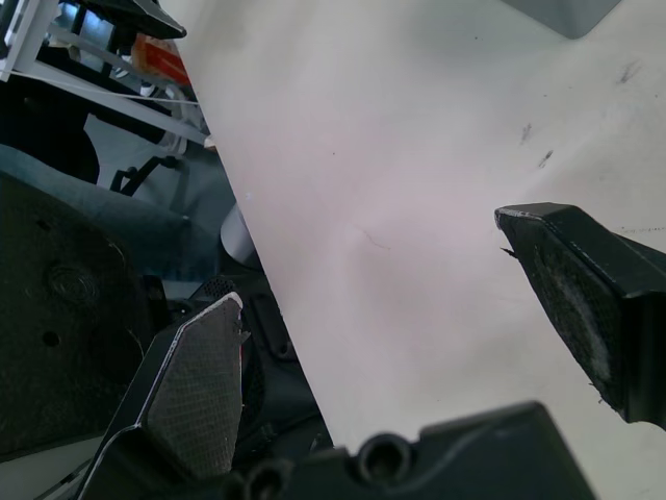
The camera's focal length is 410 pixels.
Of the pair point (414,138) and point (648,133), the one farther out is point (414,138).
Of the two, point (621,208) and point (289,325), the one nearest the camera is point (621,208).
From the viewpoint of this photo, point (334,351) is 15.6cm away.
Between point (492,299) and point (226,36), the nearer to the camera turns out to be point (492,299).
